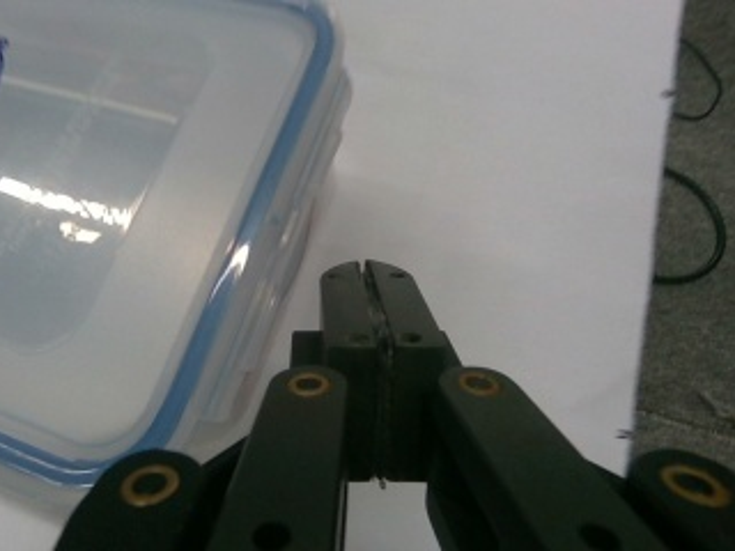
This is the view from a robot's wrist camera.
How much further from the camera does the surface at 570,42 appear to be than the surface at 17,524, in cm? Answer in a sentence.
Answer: Depth-wise, the surface at 570,42 exceeds the surface at 17,524 by 6 cm.
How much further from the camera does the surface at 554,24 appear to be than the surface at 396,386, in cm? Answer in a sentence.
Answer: Depth-wise, the surface at 554,24 exceeds the surface at 396,386 by 14 cm.
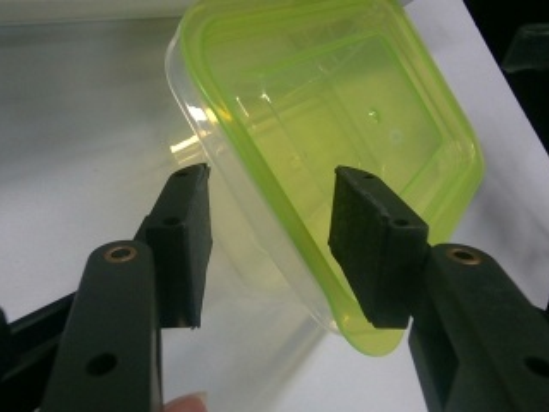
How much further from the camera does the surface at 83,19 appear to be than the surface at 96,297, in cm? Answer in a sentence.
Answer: Depth-wise, the surface at 83,19 exceeds the surface at 96,297 by 7 cm.
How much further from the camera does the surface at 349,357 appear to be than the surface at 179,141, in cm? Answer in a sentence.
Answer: Depth-wise, the surface at 349,357 exceeds the surface at 179,141 by 2 cm.
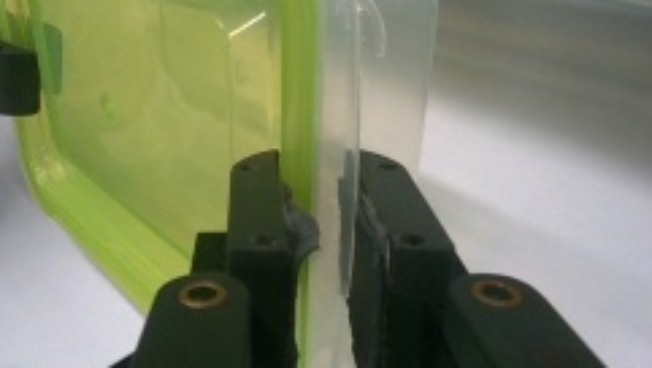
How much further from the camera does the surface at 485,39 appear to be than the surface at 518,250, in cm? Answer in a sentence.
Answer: Depth-wise, the surface at 485,39 exceeds the surface at 518,250 by 4 cm.
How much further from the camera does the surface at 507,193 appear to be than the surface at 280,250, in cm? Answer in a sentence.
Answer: Depth-wise, the surface at 507,193 exceeds the surface at 280,250 by 10 cm.
